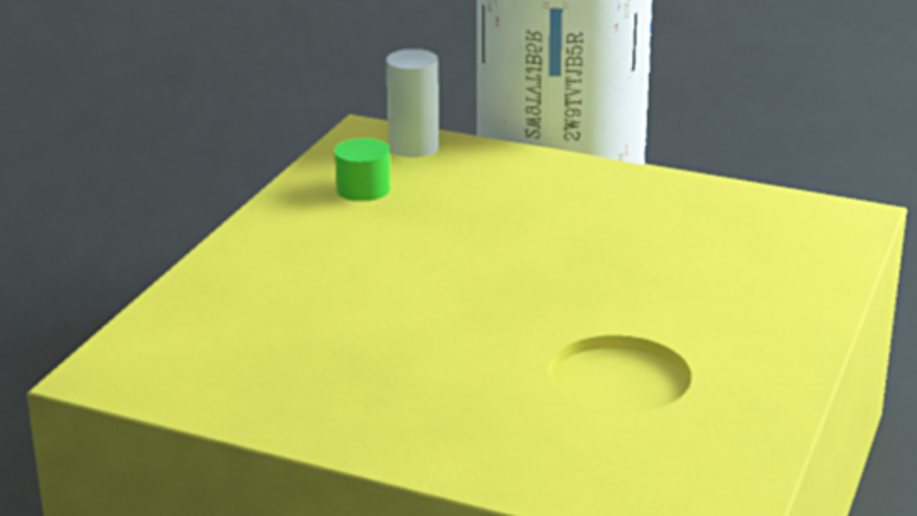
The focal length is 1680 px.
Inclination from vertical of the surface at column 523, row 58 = 0 degrees
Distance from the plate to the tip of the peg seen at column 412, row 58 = 2.8 centimetres
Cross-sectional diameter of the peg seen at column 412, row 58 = 1.5 centimetres
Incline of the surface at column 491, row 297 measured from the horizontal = 0 degrees
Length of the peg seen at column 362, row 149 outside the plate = 1.3 centimetres
